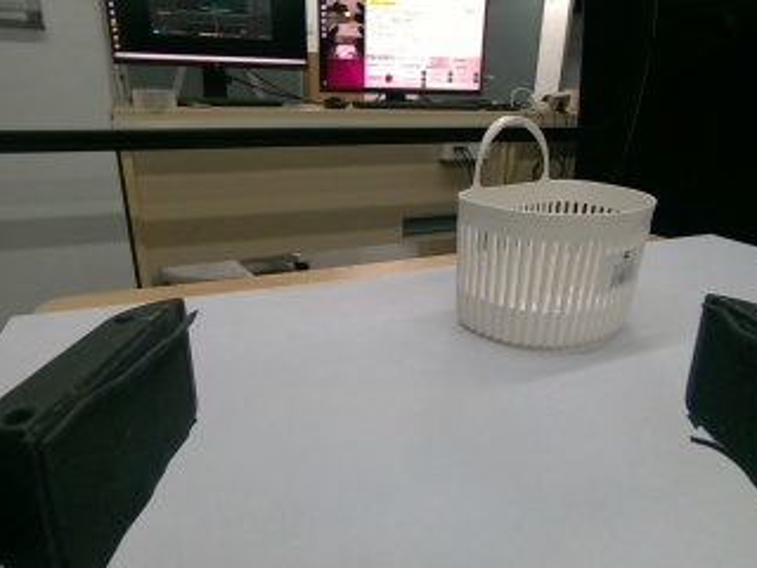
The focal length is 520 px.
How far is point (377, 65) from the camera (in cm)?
176.7
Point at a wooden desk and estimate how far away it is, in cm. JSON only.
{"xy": [334, 178], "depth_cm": 153.9}
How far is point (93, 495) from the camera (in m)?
0.061
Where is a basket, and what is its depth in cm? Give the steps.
Position in the image: (552, 256)
Opposite edges: (458, 215), (641, 263)
Span in the image = √((641 - 458)² + (263 - 215)²) = 189 px
True span ≈ 13.6 cm
Distance = focal length · true span / span in the image = 520 · 13.6 / 189 = 37.4 cm
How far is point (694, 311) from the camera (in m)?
0.443
